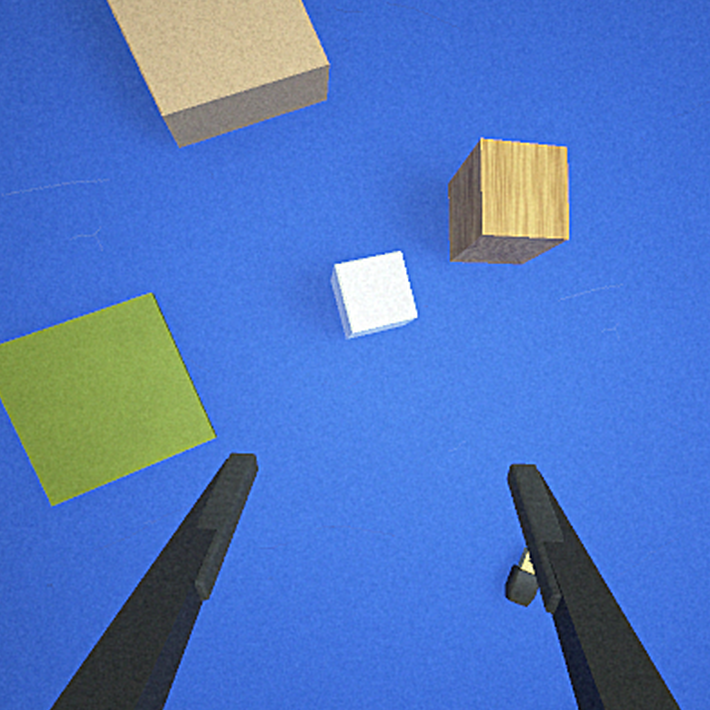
(1) How distant is the tile near (x=98, y=396) from the gripper fingertips?
A. 0.453 m
B. 0.320 m
C. 0.159 m
D. 0.226 m
Solution: C
(2) Is the block near (x=508, y=203) on the gripper's right or left side?
A. right
B. left
Solution: A
(3) Check whether the end effector's approach axis comes within 0.03 m of the cube near (x=373, y=295).
A. Yes
B. No
Solution: A
(4) side-to-side offset of the box near (x=214, y=33) from fingertips
A. left 0.081 m
B. right 0.081 m
Solution: A
(5) Please report the left/right offset of the plug from the gripper.
A. right 0.078 m
B. left 0.078 m
Solution: A
(6) Verify: TCP axis passes within 0.05 m of point (x=197, y=286).
A. No
B. Yes
Solution: A
(7) What's the lateral misalignment of point (x=691, y=73) relative to the jaws?
A. left 0.197 m
B. right 0.197 m
Solution: B
